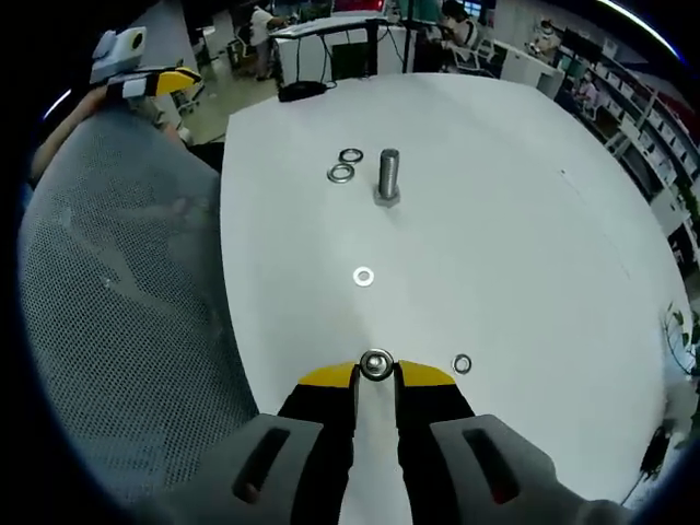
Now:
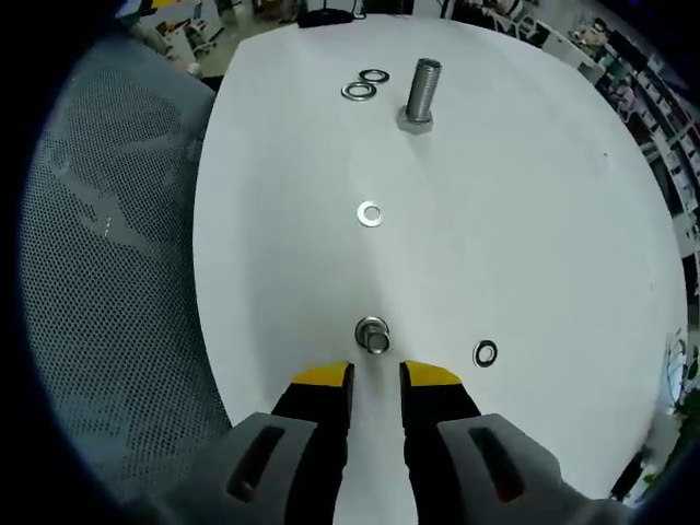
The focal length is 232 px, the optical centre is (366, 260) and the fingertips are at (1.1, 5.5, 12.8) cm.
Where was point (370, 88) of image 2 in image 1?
[349, 169]
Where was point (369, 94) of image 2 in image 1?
[349, 176]
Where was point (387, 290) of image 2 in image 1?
[382, 329]
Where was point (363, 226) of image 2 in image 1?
[358, 287]
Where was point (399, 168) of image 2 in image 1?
[379, 238]
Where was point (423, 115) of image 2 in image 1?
[392, 192]
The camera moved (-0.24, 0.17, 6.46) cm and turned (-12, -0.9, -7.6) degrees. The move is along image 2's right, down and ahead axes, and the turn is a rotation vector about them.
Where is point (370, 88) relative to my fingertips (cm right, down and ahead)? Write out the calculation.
Match in image 1: (349, 169)
Lens distortion: too large to triangulate
Depth ≈ 20.0 cm
Right of the camera ≈ 0.4 cm
Down from the camera ≈ -18.8 cm
Offset = (right, down, depth) - fingertips = (0.4, -18.8, 20.0) - (1.1, 5.5, 12.8) = (-0.7, -24.3, 7.2) cm
Between the fingers? no
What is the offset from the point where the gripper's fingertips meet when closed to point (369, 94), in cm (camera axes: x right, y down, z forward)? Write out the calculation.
Match in image 1: (349, 176)
Lens distortion: too large to triangulate
Depth ≈ 19.6 cm
Right of the camera ≈ 0.3 cm
Down from the camera ≈ -17.4 cm
Offset = (right, down, depth) - fingertips = (0.3, -17.4, 19.6) - (1.1, 5.5, 12.8) = (-0.8, -22.9, 6.8) cm
Between the fingers? no
